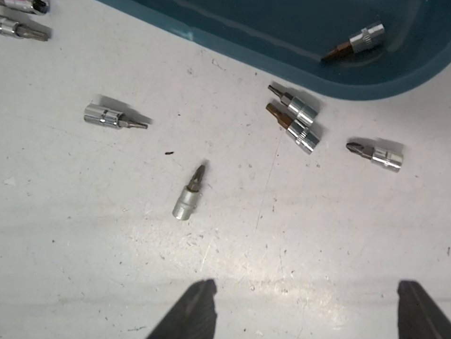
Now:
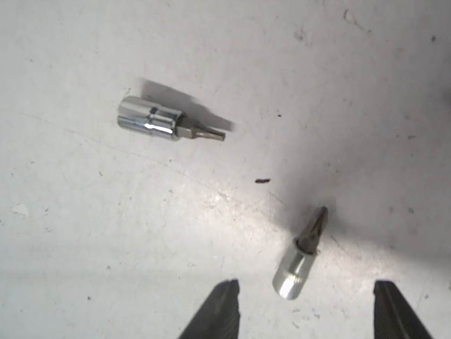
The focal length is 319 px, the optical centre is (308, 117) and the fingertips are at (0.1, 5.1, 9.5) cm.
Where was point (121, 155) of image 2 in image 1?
[84, 141]
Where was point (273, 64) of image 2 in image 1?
[175, 87]
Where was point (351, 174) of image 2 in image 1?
[218, 146]
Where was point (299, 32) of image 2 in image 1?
[189, 69]
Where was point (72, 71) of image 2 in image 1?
[56, 91]
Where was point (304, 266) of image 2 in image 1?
[190, 199]
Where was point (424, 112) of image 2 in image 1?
[253, 111]
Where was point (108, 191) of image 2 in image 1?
[73, 165]
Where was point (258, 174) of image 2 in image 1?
[166, 149]
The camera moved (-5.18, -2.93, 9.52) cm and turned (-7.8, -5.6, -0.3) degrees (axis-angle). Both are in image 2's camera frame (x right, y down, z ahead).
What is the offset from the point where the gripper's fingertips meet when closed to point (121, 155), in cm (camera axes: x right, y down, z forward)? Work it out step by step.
Match in image 1: (84, 141)
Lens distortion: small
Without the rotation = (84, 141) rotated by (7.8, 5.6, 0.3) degrees = (128, 96)
Parallax in y = 96 - 155 = -59 px
Pixels from centre = 96 - 117 = -21 px
Depth = (focal length * move down - pixels from centre * move ahead) / parallax = (319 * (-2.93) - (-21) * 9.52) / (-59) = (-934.67 - (-199.92)) / (-59) = -734.75 / (-59) = 12.5 cm
Right of the camera = (x - centre x) * depth / focal length = (121 - 308) * 12.5 / 319 = -7.3 cm
Down from the camera = (y - centre y) * depth / focal length = (155 - 117) * 12.5 / 319 = 1.5 cm
From the fingertips = (right, down, depth) - fingertips = (-7.3, 1.5, 12.5) - (0.1, 5.1, 9.5) = (-7.4, -3.6, 3.0) cm
Between the fingers? no
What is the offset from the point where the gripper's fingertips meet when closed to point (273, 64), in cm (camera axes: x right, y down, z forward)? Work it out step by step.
Match in image 1: (175, 87)
Lens distortion: small
Without the rotation = (175, 87) rotated by (7.8, 5.6, 0.3) degrees = (208, 44)
Parallax in x = 208 - 273 = -65 px
Pixels from centre = 208 - 308 = -100 px
Depth = (focal length * move right - pixels from centre * move ahead) / parallax = (319 * (-5.18) - (-100) * 9.52) / (-65) = (-1652.42 - (-952)) / (-65) = -700.42 / (-65) = 10.8 cm
Right of the camera ≈ -1.2 cm
Down from the camera ≈ -1.6 cm
From the fingertips = (right, down, depth) - fingertips = (-1.2, -1.6, 10.8) - (0.1, 5.1, 9.5) = (-1.3, -6.7, 1.3) cm
Between the fingers? no
